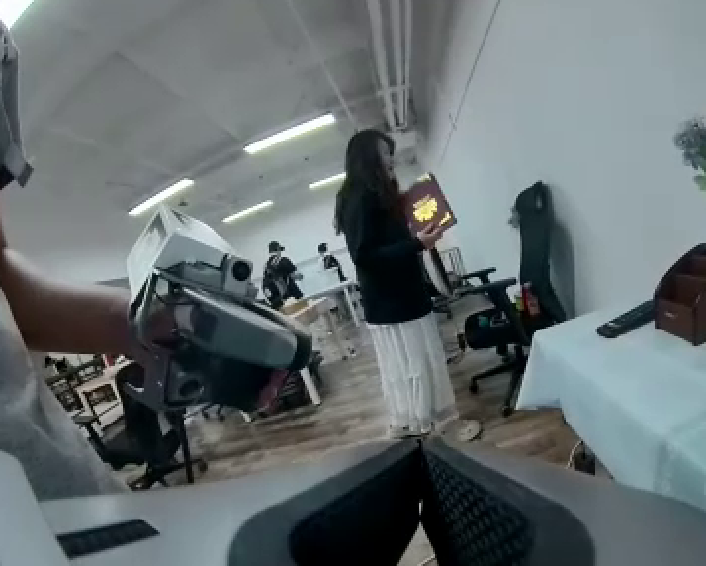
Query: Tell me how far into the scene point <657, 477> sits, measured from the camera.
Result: 18.1 centimeters
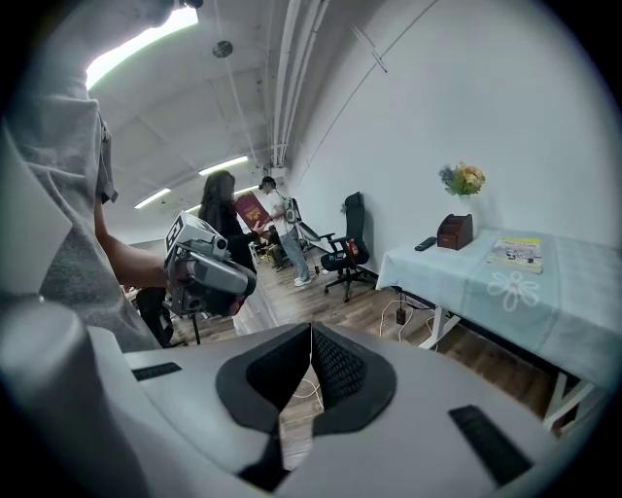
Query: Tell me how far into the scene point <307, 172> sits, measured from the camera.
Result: 317.2 centimeters
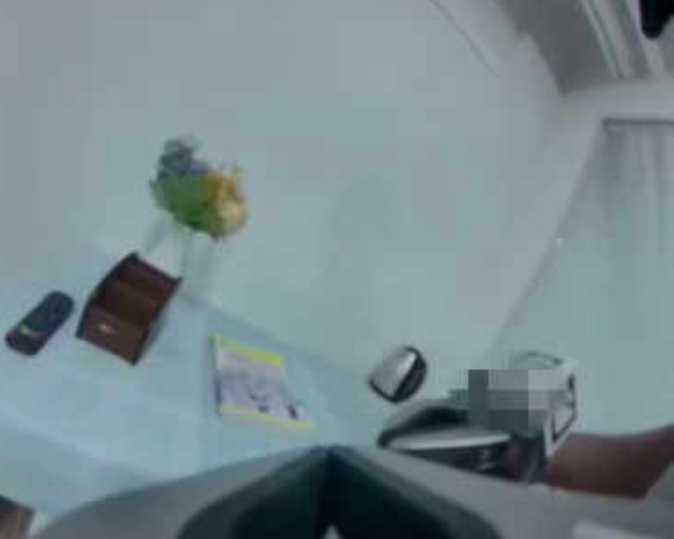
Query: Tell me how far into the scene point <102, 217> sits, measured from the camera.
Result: 61.1 centimeters
